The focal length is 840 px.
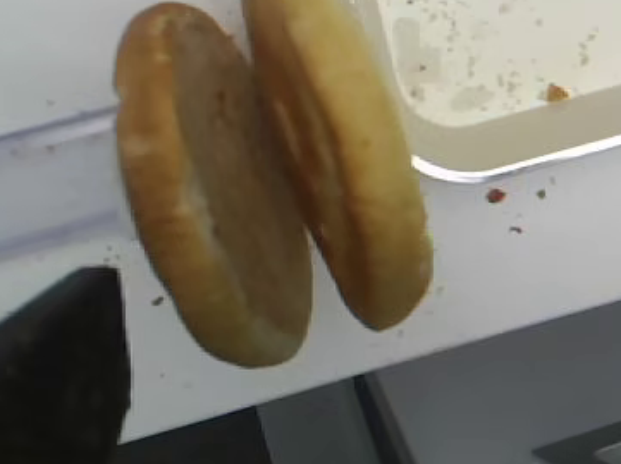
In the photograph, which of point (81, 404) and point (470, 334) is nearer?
point (81, 404)

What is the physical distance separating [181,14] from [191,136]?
3.1cm

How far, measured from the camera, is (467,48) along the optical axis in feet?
0.785

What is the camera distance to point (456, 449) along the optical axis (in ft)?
1.718

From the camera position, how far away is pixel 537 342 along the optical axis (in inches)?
21.23

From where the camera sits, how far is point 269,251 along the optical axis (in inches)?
7.60

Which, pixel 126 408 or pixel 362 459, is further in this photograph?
pixel 362 459

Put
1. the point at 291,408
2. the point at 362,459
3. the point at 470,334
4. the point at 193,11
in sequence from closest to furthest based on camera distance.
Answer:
the point at 193,11, the point at 470,334, the point at 362,459, the point at 291,408

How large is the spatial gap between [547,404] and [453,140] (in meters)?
0.321

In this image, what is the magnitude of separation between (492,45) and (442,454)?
343 mm

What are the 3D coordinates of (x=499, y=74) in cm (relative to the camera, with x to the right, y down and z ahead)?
(5.6, -4.6, 24.2)

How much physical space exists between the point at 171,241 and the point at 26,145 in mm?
101

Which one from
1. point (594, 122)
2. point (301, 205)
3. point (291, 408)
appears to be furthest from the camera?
point (291, 408)

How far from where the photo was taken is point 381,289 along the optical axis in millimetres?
168

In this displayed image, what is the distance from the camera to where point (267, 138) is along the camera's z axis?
218mm

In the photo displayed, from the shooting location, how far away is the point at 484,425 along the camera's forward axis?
1.724 feet

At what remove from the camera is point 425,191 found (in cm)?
25.6

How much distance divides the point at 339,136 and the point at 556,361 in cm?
41.6

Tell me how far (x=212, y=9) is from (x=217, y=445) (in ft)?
3.113

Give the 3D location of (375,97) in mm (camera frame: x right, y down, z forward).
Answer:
(12, -24, 151)

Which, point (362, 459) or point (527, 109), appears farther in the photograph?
point (362, 459)

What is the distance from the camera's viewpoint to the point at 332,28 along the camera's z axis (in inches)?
5.97

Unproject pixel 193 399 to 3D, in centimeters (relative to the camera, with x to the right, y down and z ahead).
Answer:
(-3.5, 5.1, 27.4)
